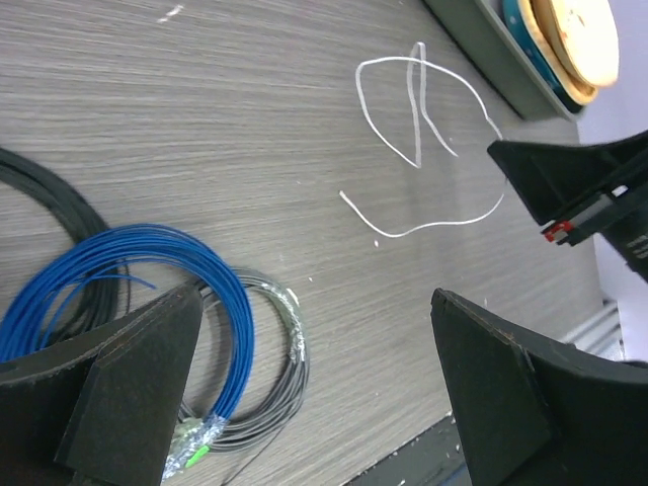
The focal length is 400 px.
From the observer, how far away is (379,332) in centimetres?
36.1

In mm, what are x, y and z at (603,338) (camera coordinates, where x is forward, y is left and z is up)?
(671, -476, -160)

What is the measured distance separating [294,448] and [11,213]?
241 mm

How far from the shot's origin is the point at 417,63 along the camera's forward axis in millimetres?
425

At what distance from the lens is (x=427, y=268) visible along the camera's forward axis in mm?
408

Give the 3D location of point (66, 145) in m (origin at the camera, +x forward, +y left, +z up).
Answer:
(0.226, 0.149, 0.057)

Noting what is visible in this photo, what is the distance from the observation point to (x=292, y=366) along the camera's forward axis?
296mm

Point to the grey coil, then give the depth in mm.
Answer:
(292, 356), 295 mm

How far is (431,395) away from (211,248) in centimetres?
26.8

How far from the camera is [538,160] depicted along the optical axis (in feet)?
1.003

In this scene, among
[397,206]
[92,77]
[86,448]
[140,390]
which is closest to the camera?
[86,448]

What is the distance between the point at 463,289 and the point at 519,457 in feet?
1.237

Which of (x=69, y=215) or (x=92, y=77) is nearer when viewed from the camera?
(x=69, y=215)

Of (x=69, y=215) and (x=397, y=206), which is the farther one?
(x=397, y=206)

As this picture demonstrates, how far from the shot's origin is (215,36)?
0.286m

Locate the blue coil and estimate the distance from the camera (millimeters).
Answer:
(218,278), 251 millimeters

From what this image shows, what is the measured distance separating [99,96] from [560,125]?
65.4 cm

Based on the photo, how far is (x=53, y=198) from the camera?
21.1 cm

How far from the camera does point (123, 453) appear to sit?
0.090 metres
